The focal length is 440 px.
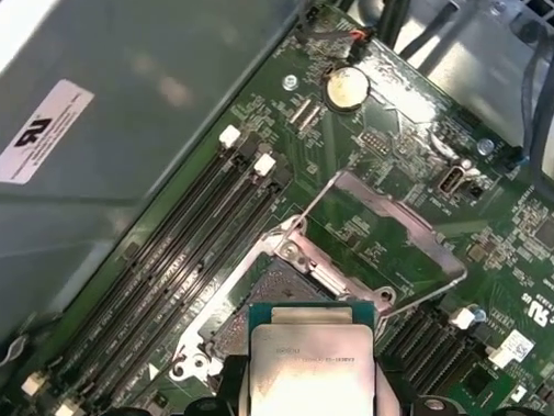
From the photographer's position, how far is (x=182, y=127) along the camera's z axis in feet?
0.622

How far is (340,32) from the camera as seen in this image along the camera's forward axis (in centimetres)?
20.8

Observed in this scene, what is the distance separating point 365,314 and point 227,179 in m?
0.093

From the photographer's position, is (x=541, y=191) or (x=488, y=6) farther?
(x=488, y=6)

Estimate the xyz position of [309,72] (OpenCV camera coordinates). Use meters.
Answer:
(0.016, -0.067, 0.214)

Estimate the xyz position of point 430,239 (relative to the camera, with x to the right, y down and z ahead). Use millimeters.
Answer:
(75, 16, 211)

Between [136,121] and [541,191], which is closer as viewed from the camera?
[136,121]

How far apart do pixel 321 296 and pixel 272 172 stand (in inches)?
2.53

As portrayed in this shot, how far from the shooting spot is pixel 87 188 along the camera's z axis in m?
0.149

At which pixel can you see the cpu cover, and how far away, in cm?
(395, 210), 21.2 cm

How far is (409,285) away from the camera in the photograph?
21.2 centimetres

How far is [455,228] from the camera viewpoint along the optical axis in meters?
0.211

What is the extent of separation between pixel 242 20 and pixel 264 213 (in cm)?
8.9

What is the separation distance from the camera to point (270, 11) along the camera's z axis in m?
0.181

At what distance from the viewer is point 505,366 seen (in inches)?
8.30

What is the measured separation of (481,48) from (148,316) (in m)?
0.218

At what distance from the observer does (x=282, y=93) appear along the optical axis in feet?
0.703

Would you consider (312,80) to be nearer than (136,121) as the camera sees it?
No
